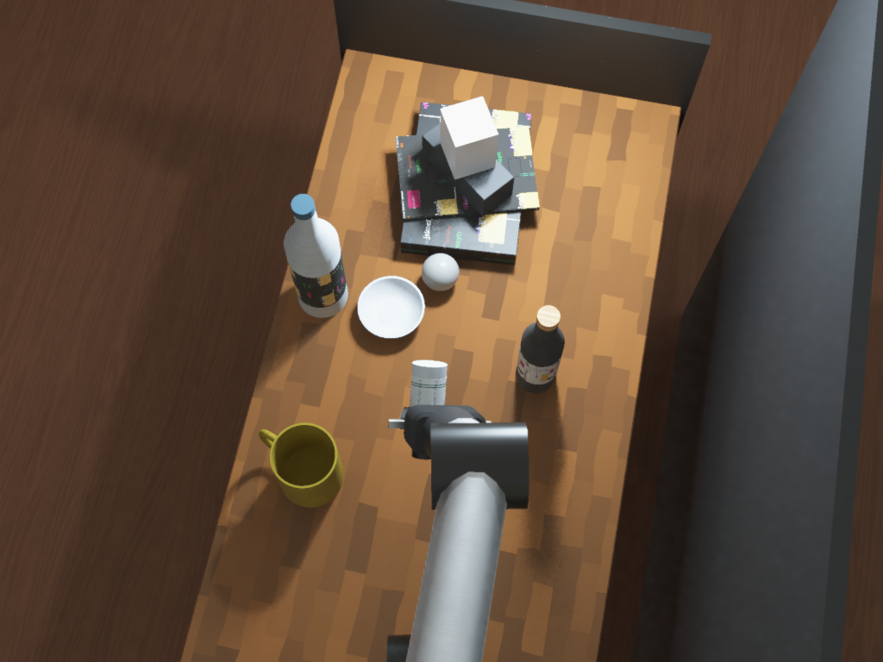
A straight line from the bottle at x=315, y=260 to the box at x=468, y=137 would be 0.28 metres long.
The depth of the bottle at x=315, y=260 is 1.68 metres.
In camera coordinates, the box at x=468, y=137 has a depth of 1.74 metres.
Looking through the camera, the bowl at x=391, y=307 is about 1.86 metres away.
